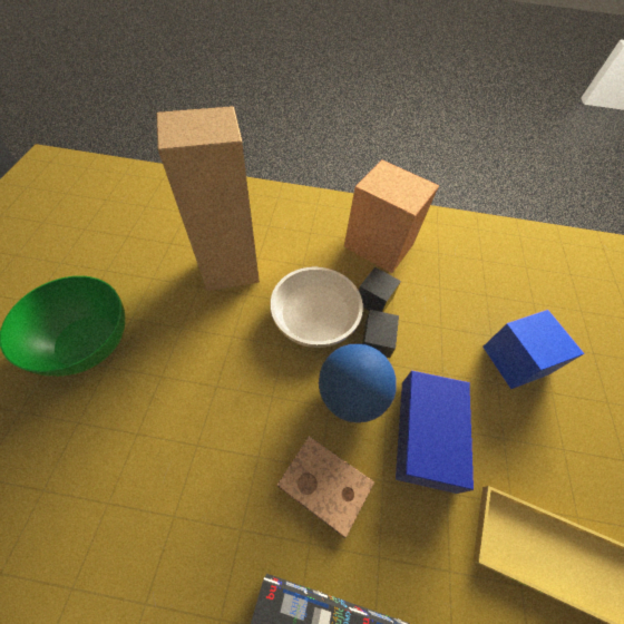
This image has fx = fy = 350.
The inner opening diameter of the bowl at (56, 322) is 0.095 meters.
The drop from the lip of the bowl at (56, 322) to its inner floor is 0.041 meters.
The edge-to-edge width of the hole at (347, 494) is 0.011 meters.
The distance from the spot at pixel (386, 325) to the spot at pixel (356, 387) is 0.098 meters.
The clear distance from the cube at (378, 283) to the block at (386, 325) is 0.007 meters.
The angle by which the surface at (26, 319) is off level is 71°.
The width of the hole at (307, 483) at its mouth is 0.016 meters.
